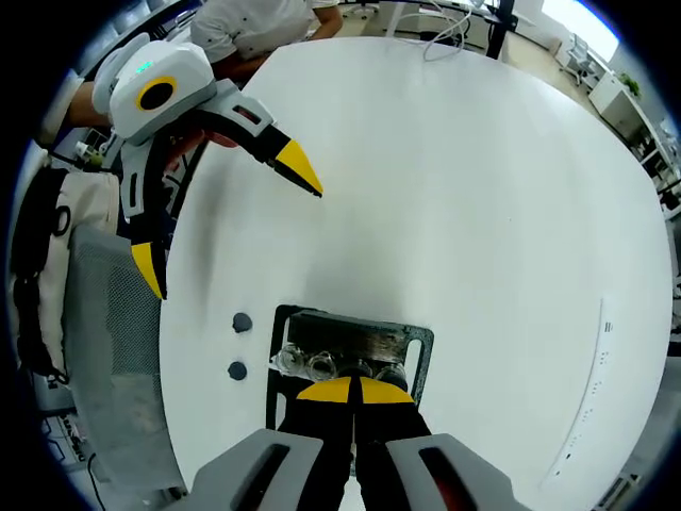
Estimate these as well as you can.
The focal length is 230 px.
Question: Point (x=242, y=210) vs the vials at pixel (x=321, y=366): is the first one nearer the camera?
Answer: No.

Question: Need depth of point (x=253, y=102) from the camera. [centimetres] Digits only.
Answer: 12.5

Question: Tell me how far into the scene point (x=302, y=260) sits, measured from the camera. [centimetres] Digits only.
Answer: 20.2

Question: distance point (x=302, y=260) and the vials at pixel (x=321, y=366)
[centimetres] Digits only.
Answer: 10.0

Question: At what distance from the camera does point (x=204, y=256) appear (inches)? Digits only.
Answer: 8.6

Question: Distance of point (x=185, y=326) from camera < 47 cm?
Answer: Yes.

